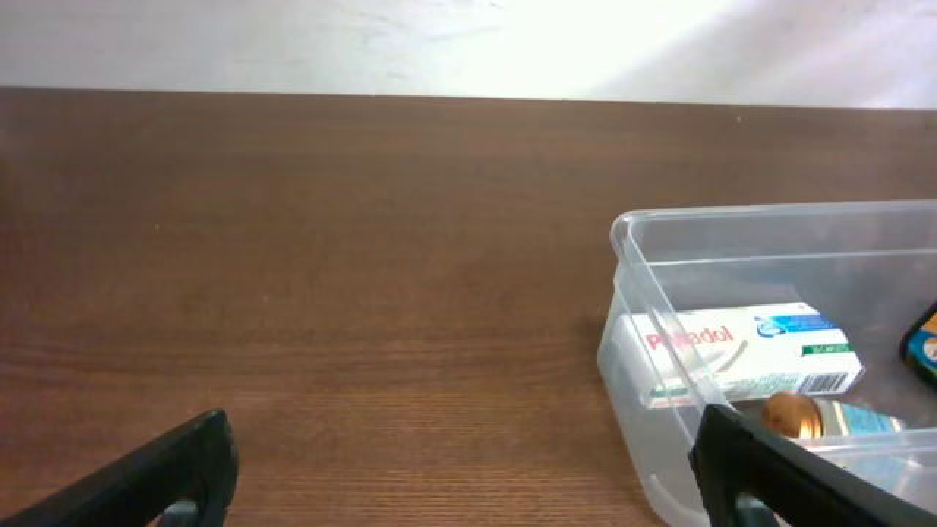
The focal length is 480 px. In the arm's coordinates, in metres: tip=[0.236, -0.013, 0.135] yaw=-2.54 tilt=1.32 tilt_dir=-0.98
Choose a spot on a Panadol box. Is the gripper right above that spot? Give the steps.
Panadol box: at (732, 352)
Where the gripper would land: below the image
Error right in the image ~ 0.146 m
Error up in the image ~ 0.113 m
Image right, in the arm's axes = (cos(yaw), sin(yaw)) = (cos(-2.54), sin(-2.54)) = (-0.824, -0.566)
Image up, in the arm's axes = (-sin(yaw), cos(yaw)) = (0.566, -0.824)
Move = error right * image right + error up * image up = 0.146 * (-0.824, -0.566) + 0.113 * (0.566, -0.824) = (-0.056, -0.176) m
Goal = tip + move = (0.236, -0.013) + (-0.056, -0.176) = (0.180, -0.189) m
Distance to move = sqrt((-0.056)**2 + (-0.176)**2) = 0.185 m
Lined up (within 0.02 m)? 0.185 >= 0.02, so no
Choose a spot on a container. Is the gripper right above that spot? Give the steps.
Container: at (643, 233)
Where the gripper would land: below the image
Error right in the image ~ 0.090 m
Error up in the image ~ 0.143 m
Image right, in the arm's axes = (cos(yaw), sin(yaw)) = (cos(-2.54), sin(-2.54)) = (-0.824, -0.566)
Image up, in the arm's axes = (-sin(yaw), cos(yaw)) = (0.566, -0.824)
Move = error right * image right + error up * image up = 0.090 * (-0.824, -0.566) + 0.143 * (0.566, -0.824) = (0.007, -0.169) m
Goal = tip + move = (0.236, -0.013) + (0.007, -0.169) = (0.243, -0.182) m
Distance to move = sqrt(0.007**2 + (-0.169)**2) = 0.169 m
Lined up (within 0.02 m)? 0.169 >= 0.02, so no
